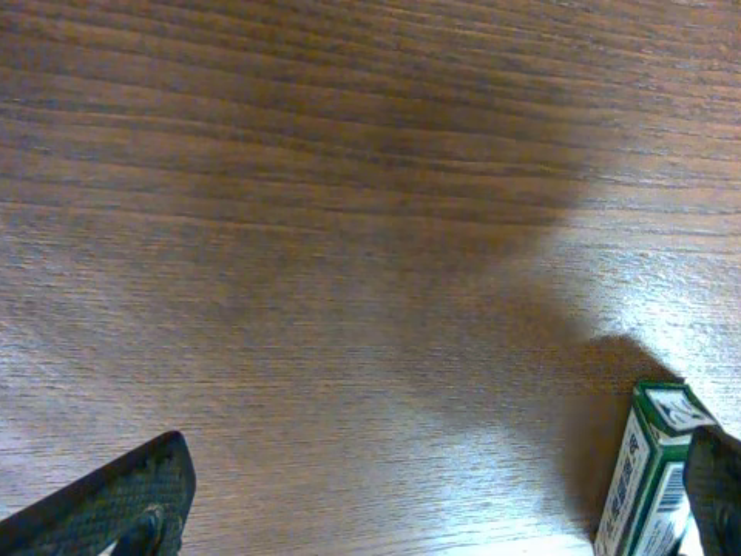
- sideways and up-down TCP shift to the slim green-and-white box at (646, 519) (centimetres; use signs: + is right and down): (+7.7, +9.0)
- axial distance tip to the slim green-and-white box at (646, 519) (centimetres): 5.7
